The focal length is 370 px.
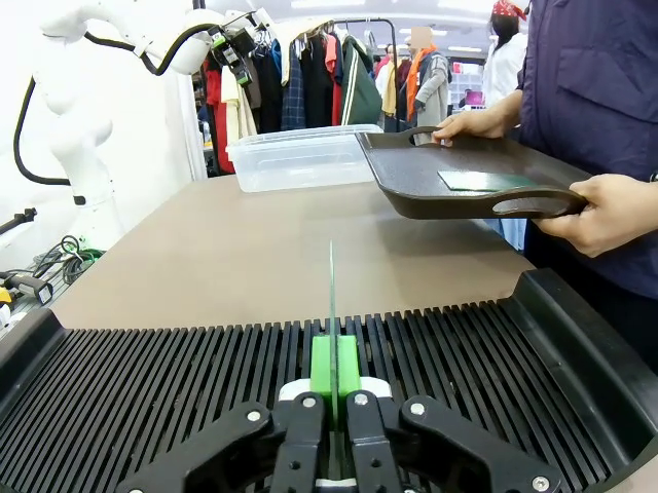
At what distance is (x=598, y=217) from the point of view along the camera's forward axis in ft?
0.886

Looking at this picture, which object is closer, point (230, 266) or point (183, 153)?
point (230, 266)

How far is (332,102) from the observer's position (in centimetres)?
180.7

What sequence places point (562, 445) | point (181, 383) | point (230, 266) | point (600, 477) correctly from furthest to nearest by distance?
point (230, 266) → point (181, 383) → point (562, 445) → point (600, 477)

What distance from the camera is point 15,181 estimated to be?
1053 millimetres

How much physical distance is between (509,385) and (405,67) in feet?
12.354

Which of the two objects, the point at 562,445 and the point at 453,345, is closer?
the point at 562,445

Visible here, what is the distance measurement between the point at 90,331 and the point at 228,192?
544mm

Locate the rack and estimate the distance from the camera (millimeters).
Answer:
[185,381], 241 millimeters

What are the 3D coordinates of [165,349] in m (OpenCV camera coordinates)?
(-0.130, 0.075, 0.268)

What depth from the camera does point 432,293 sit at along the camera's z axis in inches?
13.35

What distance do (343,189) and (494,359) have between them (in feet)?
1.757

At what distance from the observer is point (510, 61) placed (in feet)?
6.174

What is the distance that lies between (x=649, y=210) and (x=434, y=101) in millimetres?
3116

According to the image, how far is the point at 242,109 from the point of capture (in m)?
1.872

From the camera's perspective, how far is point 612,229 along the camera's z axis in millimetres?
261

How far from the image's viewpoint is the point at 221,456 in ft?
0.277

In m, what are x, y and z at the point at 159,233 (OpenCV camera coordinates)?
(-0.288, -0.036, 0.586)
